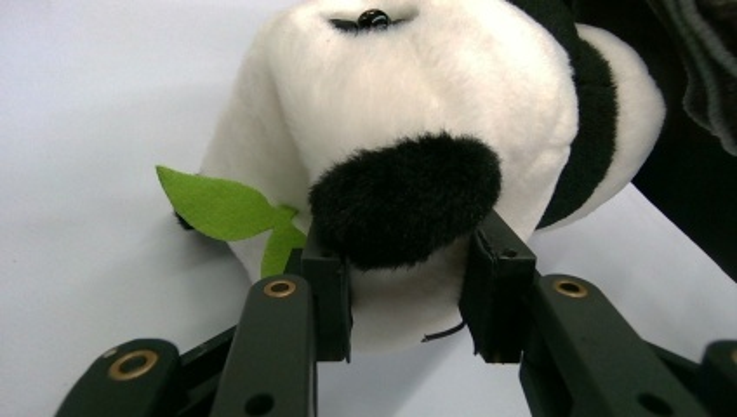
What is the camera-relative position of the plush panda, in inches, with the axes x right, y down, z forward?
(0.6, -1.0, 3.9)
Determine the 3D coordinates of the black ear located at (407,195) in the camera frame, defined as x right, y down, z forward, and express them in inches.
(0.3, -0.1, 3.4)
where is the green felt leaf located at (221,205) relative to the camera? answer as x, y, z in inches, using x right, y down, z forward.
(-1.7, 0.0, 4.4)
